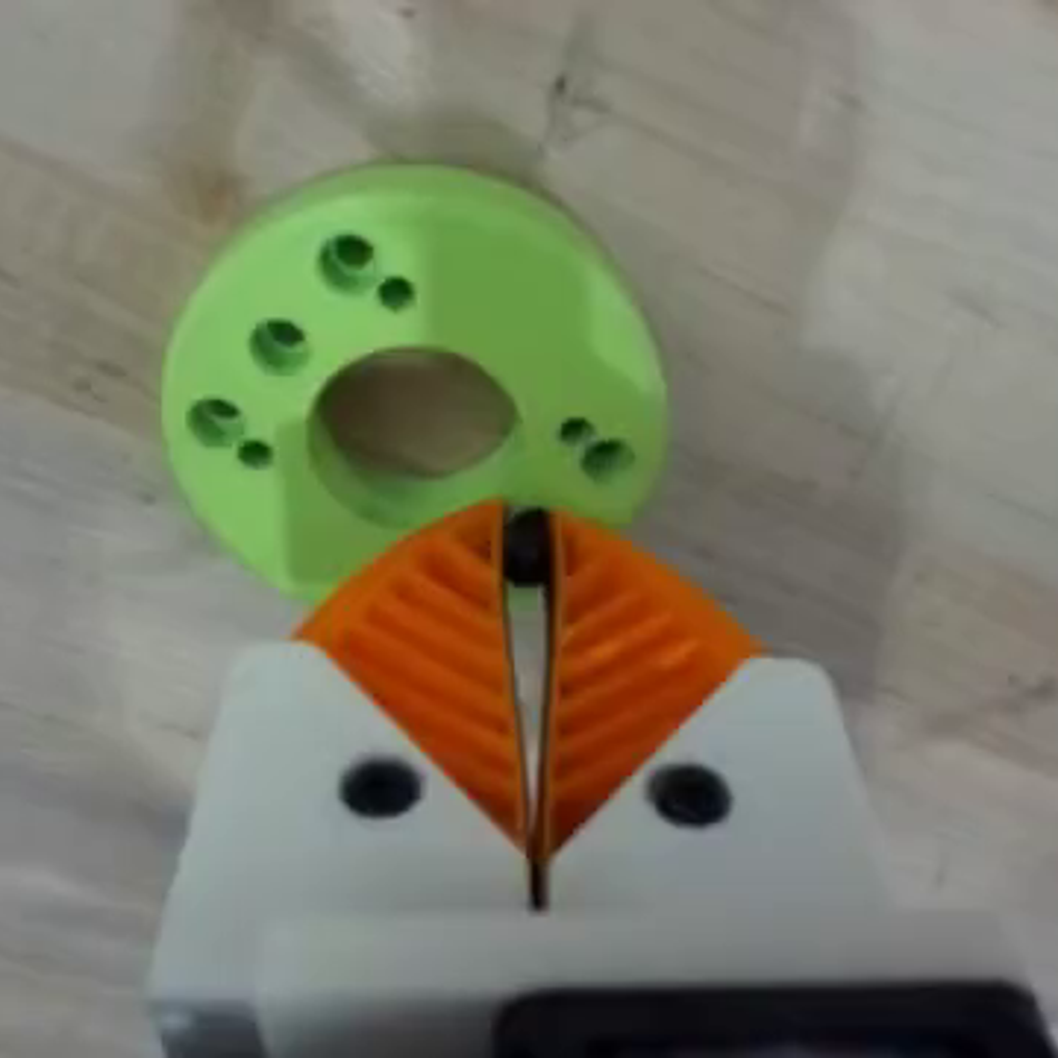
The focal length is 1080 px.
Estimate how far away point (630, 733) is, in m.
0.158
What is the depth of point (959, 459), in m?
0.217
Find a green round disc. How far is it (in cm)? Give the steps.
Position in the image: (409, 254)
Edges: (165, 426), (636, 309)
Size in the image = sqrt((636 - 165)^2 + (426 - 309)^2) = 485 px
Physical size ≈ 8.2 cm
Distance from the camera = focal length * physical size / size in the image = 1080 * 8.2 / 485 = 18.3 cm
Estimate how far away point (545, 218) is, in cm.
17.0
